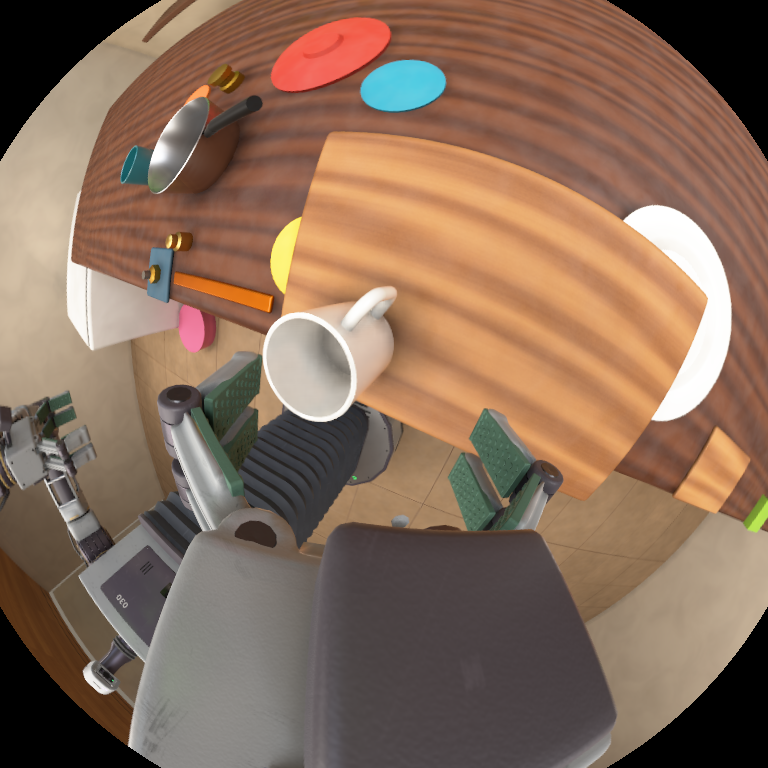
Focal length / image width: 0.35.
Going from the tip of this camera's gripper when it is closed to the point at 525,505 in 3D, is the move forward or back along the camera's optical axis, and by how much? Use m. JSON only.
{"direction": "back", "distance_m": 0.064}

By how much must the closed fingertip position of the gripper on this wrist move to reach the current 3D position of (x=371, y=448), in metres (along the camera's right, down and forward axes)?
(-0.047, 0.268, 1.042)

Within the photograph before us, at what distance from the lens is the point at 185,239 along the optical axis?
12.71 inches

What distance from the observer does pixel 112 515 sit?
2.069 metres

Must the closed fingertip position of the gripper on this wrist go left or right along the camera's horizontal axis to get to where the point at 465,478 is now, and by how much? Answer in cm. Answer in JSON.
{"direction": "right", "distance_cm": 5.2}

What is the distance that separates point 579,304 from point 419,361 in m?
0.168

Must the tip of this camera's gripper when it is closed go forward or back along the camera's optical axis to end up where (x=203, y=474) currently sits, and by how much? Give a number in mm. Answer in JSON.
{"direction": "back", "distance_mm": 81}

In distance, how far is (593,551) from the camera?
127.8cm

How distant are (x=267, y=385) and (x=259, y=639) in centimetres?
171.5

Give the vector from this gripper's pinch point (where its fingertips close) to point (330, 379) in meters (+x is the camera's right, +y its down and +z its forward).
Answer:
(-0.047, -0.026, 0.142)

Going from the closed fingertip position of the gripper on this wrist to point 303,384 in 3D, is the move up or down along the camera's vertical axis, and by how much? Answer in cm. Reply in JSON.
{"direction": "up", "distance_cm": 2.1}

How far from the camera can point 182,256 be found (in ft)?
1.166

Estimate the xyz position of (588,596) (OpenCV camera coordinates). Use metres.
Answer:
(1.947, 2.023, 1.421)

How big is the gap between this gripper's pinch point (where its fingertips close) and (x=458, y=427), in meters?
0.173

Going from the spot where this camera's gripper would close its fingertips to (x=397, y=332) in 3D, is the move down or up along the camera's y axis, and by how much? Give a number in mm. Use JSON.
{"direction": "up", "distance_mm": 73}

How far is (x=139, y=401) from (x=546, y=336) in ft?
13.006

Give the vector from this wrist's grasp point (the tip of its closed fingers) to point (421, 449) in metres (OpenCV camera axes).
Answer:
(0.211, 0.331, 1.267)

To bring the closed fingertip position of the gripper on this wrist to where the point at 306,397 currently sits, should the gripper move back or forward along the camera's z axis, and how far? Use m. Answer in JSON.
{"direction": "forward", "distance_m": 0.105}

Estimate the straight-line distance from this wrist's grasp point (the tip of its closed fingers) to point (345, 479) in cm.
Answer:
106.1

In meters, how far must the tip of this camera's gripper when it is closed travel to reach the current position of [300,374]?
0.141
